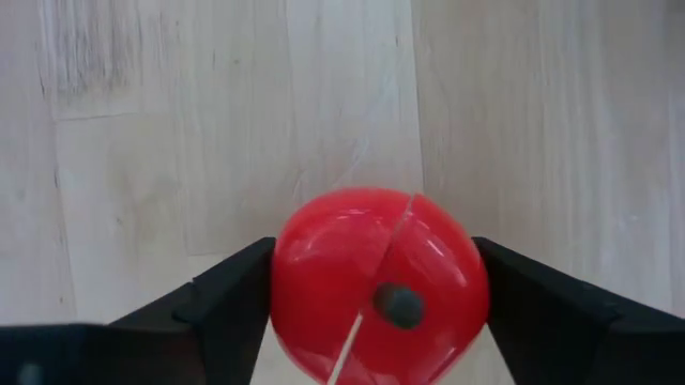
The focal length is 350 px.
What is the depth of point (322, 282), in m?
0.080
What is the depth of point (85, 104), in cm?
12.7
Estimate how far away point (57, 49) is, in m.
0.126
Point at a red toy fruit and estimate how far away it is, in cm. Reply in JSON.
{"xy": [377, 258], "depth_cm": 7.8}
